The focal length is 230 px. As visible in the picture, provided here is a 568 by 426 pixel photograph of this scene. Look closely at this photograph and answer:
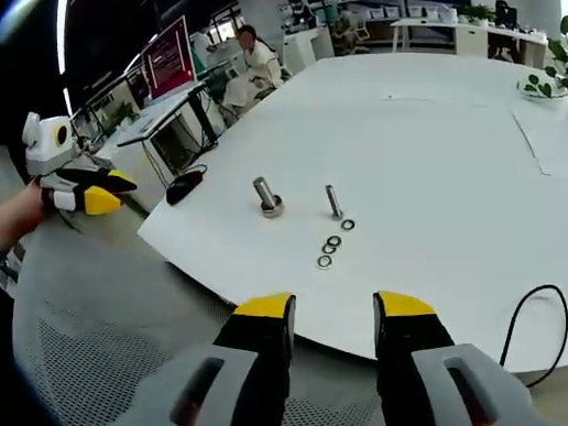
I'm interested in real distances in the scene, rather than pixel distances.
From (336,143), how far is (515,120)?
449 millimetres

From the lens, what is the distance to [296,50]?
3.045 m

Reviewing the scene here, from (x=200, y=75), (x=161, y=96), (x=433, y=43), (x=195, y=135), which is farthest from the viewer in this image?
(x=433, y=43)

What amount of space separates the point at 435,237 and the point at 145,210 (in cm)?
255.8

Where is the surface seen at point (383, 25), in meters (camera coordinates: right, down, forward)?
(2.043, -4.206, 3.599)

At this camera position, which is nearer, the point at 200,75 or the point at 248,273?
the point at 248,273

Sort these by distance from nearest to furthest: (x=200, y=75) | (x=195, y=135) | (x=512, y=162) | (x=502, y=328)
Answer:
(x=502, y=328)
(x=512, y=162)
(x=200, y=75)
(x=195, y=135)

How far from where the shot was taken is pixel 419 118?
41.6 cm

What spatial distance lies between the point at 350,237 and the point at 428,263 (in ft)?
0.356

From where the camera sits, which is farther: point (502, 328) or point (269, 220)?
point (269, 220)

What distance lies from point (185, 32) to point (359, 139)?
0.631 meters

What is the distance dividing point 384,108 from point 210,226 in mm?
478

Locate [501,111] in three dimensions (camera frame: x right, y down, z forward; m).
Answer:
(0.514, -0.239, 0.334)

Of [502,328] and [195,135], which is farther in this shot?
[195,135]

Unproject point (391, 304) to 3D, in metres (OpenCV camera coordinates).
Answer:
(0.044, 0.040, 0.086)

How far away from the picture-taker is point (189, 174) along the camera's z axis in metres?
0.549

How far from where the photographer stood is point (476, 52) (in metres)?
1.504

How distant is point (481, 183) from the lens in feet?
0.849

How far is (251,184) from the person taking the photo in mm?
459

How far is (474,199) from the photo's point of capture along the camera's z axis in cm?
24.9

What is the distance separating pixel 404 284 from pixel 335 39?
4.761 meters

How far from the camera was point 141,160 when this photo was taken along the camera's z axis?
1.793 metres

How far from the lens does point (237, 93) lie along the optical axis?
2.504 metres
